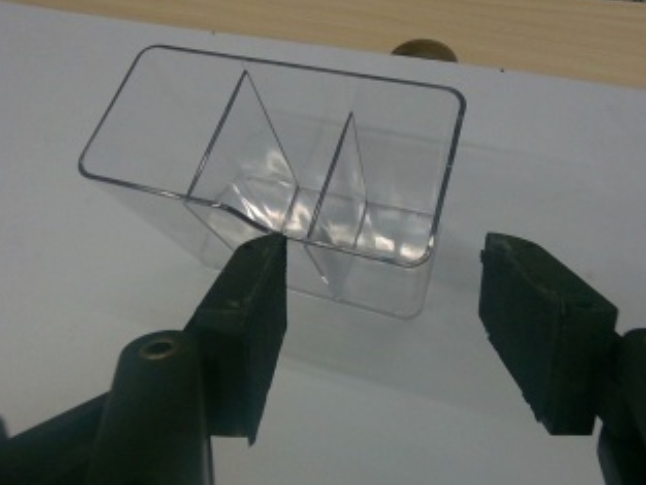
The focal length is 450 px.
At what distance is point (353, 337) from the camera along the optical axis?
0.224m

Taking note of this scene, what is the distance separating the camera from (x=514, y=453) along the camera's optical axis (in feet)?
0.633

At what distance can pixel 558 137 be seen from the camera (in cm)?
24.3

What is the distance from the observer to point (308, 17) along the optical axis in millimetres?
326

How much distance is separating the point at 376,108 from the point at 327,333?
0.114 metres

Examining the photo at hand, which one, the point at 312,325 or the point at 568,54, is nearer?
the point at 312,325

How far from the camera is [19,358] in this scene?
0.250 meters

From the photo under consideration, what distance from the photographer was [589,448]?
0.189m

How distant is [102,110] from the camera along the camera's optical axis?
0.308m

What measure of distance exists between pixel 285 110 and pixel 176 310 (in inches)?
4.91

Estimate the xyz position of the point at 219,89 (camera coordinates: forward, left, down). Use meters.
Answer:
(0.182, 0.041, -0.061)

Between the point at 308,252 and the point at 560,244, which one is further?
the point at 560,244

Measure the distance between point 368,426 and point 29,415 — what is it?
0.174m

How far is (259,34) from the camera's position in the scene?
0.325 m

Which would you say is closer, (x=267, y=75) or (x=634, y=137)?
(x=267, y=75)

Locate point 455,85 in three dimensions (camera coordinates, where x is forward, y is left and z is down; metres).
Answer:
(0.265, -0.080, -0.094)

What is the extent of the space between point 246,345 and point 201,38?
11.90 inches

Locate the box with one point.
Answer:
(271, 168)
